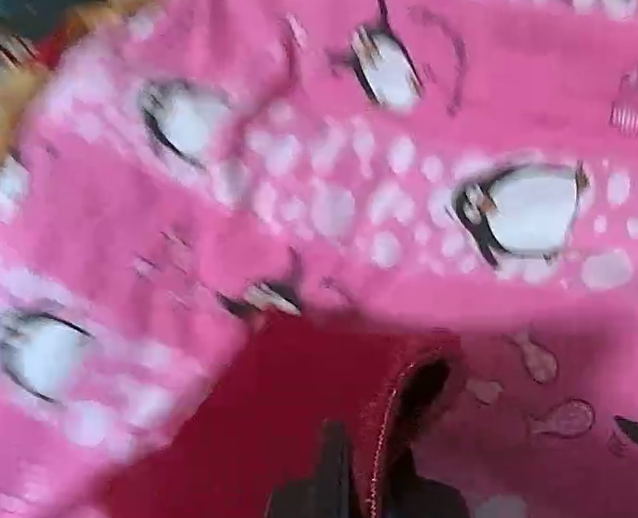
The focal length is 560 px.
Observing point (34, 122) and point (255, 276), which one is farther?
point (34, 122)

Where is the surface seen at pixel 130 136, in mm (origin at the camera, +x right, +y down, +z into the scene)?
(-101, -66, 285)

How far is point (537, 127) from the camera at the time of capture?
21.7 centimetres

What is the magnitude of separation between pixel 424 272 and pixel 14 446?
8.38 inches

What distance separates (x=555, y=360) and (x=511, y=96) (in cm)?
11.7

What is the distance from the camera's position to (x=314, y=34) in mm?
278

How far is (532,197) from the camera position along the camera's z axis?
0.21m

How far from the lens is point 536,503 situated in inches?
5.42

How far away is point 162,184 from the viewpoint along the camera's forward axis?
281 millimetres

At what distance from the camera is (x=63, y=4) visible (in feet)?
2.25

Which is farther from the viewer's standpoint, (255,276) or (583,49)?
(255,276)

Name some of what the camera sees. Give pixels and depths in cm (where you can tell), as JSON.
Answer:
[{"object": "blanket", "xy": [617, 214], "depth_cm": 18.6}, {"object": "red garment", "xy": [308, 396]}]

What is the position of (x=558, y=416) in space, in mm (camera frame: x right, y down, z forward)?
(71, 47, 152)

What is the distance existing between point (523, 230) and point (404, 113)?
84 millimetres

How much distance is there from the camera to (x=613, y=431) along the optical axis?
14.0 cm

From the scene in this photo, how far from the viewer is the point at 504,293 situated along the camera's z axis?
7.64 inches

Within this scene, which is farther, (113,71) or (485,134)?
(113,71)

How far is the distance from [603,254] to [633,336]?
37mm
